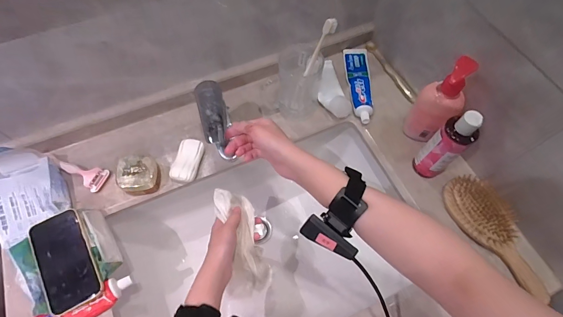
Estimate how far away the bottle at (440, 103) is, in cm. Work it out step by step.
Opposite edges: (403, 130), (478, 67)
Physical size across the line of sight: about 16.8 cm
Apparent size = sqrt((478 - 403)^2 + (130 - 67)^2) = 98 px
Focal length: about 320 px
Depth = focal length * physical size / apparent size = 320 * 16.8 / 98 = 54.9 cm
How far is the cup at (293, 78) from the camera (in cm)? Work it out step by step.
Opposite edges: (301, 43), (300, 119)
Physical size across the line of sight: about 14.1 cm
Apparent size = sqrt((301 - 300)^2 + (119 - 43)^2) = 76 px
Depth = focal length * physical size / apparent size = 320 * 14.1 / 76 = 59.4 cm
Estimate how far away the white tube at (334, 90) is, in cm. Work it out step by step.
Opposite edges: (324, 61), (348, 115)
Physical size across the line of sight: about 12.2 cm
Apparent size = sqrt((348 - 324)^2 + (115 - 61)^2) = 59 px
Depth = focal length * physical size / apparent size = 320 * 12.2 / 59 = 66.2 cm
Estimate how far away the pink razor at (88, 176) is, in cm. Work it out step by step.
Opposite edges: (47, 156), (110, 173)
Physical size across the line of sight: about 11.6 cm
Apparent size = sqrt((110 - 47)^2 + (173 - 156)^2) = 65 px
Depth = focal length * physical size / apparent size = 320 * 11.6 / 65 = 57.1 cm
